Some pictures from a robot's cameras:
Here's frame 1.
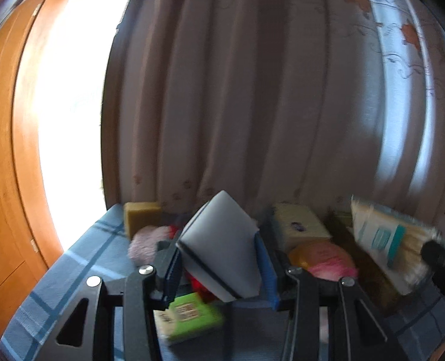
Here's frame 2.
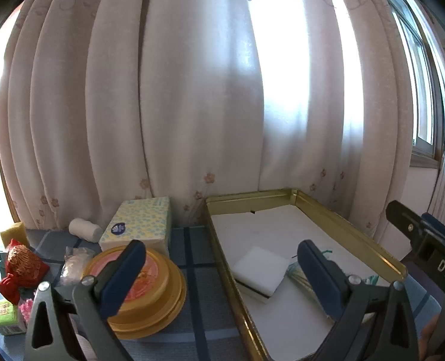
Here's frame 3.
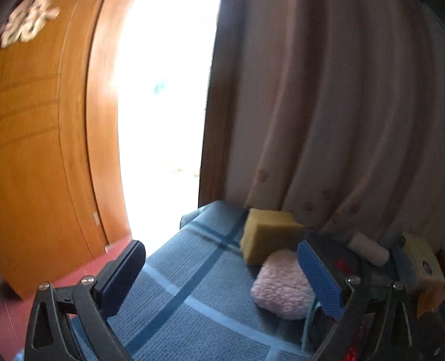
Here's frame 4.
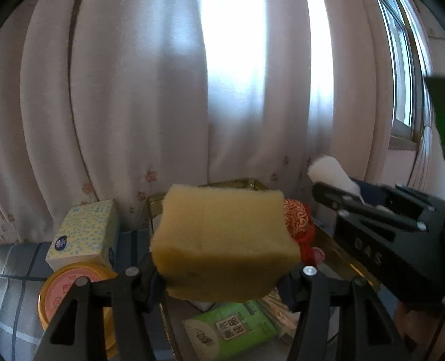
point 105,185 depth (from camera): 0.25 metres
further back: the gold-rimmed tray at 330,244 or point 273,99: Point 273,99
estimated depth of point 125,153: 0.24 metres
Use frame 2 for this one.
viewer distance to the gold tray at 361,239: 0.20 metres
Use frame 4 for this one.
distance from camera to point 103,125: 0.21 metres
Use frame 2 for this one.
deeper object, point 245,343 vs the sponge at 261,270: The sponge at 261,270
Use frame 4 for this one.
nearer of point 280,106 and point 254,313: Point 254,313
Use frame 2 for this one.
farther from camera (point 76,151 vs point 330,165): Point 330,165
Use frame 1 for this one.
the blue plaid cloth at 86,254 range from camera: 0.21 metres
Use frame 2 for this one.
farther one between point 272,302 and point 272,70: Point 272,70
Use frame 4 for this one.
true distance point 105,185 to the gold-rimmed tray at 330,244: 0.33 metres
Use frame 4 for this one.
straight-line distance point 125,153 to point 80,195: 0.12 metres
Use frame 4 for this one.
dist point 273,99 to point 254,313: 0.28 metres
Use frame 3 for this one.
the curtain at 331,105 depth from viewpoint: 0.18 metres
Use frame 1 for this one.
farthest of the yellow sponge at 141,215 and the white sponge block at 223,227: The yellow sponge
